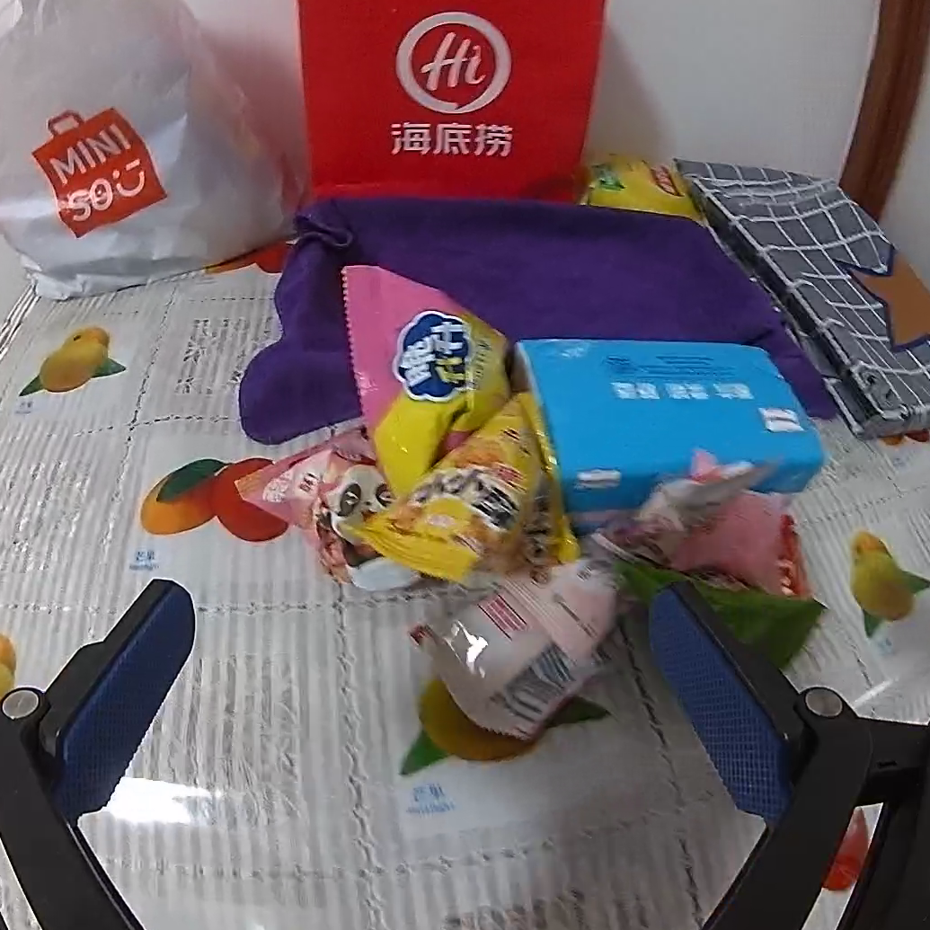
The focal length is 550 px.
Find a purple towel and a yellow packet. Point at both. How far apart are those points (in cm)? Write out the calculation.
Purple towel: pixel (535, 268), depth ≈ 41.9 cm
Yellow packet: pixel (465, 511), depth ≈ 16.9 cm
Gap across the image ≈ 17.0 cm
Depth gap = 41.9 − 16.9 = 25.0 cm
Distance = √(gap across the image² + depth gap²) = √(17.0² + 25.0²) = 30.2 cm
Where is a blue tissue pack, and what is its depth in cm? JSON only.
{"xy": [630, 410], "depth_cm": 23.7}
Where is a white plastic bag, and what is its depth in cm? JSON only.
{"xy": [96, 130], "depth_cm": 29.4}
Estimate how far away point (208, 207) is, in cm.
37.2
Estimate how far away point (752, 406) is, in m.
0.240
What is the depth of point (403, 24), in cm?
32.0
